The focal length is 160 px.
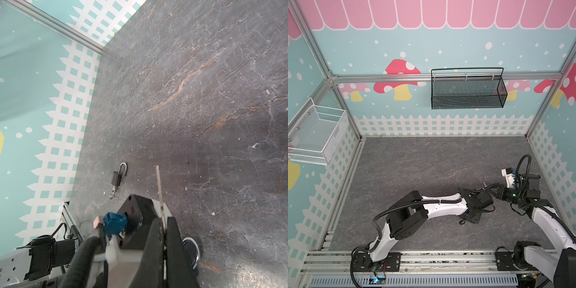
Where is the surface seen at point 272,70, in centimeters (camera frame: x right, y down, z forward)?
(14.9, -8.0, 16.5)

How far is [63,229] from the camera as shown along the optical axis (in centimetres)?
73.5

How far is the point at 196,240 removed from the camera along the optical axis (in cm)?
21.3

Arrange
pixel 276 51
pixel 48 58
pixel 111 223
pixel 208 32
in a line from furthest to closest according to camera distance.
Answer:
pixel 48 58
pixel 208 32
pixel 276 51
pixel 111 223

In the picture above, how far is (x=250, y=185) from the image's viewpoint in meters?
0.17

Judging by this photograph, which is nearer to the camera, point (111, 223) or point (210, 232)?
point (111, 223)

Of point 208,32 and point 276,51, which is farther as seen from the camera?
point 208,32

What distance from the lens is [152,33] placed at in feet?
1.35

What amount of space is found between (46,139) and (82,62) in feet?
1.27

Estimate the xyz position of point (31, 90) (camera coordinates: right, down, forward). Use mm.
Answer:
(-464, -213, 738)

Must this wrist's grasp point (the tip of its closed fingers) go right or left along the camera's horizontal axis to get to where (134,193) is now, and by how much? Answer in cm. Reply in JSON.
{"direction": "left", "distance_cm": 3.0}

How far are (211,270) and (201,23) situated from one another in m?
0.36

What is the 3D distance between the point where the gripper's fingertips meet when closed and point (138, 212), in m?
0.04

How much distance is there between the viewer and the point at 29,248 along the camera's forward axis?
1.458 feet

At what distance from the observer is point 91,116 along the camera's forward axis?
735mm

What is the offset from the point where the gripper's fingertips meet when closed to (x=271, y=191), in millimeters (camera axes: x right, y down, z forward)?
(119, -1, 55)

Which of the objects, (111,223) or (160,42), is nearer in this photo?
(111,223)

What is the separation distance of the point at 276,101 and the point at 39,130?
84.2 cm

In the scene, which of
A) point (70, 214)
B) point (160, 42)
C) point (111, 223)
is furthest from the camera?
point (70, 214)

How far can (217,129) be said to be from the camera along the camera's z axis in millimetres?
214

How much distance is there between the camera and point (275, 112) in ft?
0.51

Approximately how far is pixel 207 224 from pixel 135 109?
0.30 meters

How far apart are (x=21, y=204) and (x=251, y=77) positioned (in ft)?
2.94

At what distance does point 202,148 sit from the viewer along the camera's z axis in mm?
228

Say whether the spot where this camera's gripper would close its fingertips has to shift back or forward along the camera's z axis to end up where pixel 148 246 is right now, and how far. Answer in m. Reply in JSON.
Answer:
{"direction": "back", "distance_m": 0.023}

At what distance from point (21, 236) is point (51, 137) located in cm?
39.4

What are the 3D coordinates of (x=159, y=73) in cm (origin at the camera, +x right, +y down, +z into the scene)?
(3.6, -15.0, 35.6)
